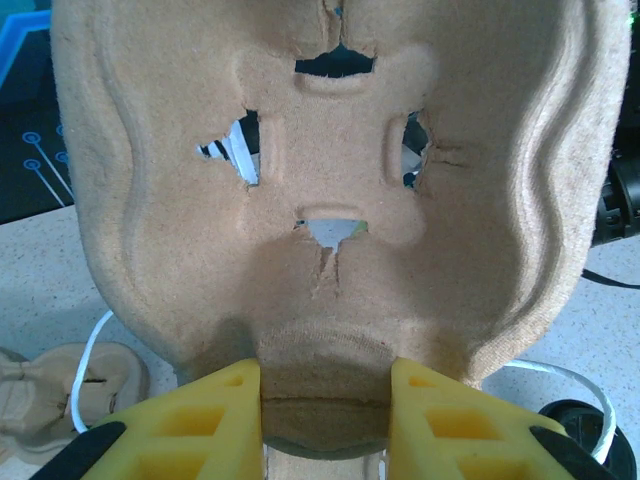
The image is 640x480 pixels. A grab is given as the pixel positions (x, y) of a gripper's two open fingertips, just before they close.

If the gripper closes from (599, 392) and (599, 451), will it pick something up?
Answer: No

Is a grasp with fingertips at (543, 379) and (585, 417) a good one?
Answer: No

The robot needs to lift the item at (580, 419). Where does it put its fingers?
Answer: [[565, 385], [630, 435]]

